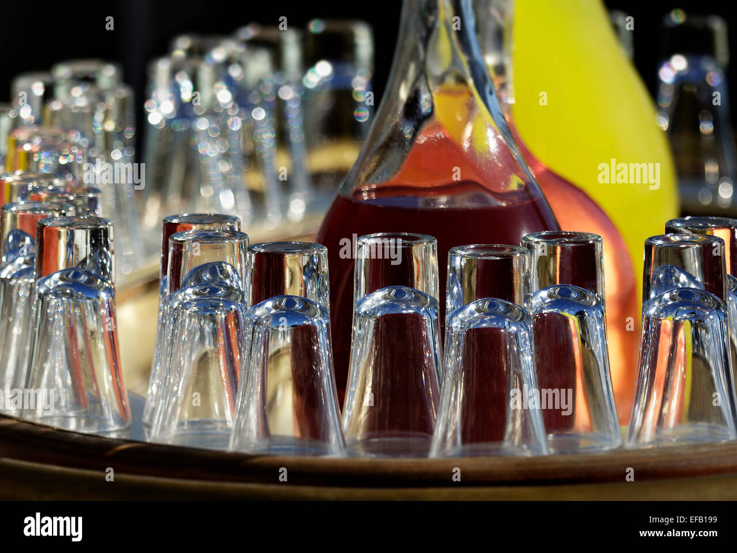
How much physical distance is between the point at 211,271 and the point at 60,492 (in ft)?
0.30

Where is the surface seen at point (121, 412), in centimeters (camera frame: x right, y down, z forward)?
(-9, 5, 38)

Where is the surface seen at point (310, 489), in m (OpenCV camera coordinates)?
(-0.02, 0.06, 0.30)

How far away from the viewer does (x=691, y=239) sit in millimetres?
356

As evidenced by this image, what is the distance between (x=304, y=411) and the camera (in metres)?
0.34

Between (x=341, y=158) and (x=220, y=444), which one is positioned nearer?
(x=220, y=444)

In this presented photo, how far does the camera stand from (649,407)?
35cm

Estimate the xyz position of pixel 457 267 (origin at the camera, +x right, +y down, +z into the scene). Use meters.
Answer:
(0.03, 0.00, 0.34)

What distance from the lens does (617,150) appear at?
0.51 m

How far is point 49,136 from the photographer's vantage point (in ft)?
1.82

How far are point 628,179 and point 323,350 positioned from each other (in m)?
0.22

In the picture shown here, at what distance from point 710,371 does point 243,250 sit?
163 mm

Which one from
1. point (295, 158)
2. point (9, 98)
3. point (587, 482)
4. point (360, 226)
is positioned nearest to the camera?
point (587, 482)

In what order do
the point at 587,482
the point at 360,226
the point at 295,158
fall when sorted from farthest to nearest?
the point at 295,158 > the point at 360,226 > the point at 587,482

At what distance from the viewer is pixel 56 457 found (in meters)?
0.32

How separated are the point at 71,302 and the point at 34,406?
0.13 ft

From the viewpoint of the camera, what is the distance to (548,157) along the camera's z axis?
0.50 meters

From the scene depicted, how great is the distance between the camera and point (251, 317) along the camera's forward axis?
342mm

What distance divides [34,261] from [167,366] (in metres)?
0.07

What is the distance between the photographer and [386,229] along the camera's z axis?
1.34ft

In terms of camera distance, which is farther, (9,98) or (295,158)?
(9,98)

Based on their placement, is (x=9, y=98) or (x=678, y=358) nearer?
(x=678, y=358)

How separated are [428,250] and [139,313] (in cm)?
25
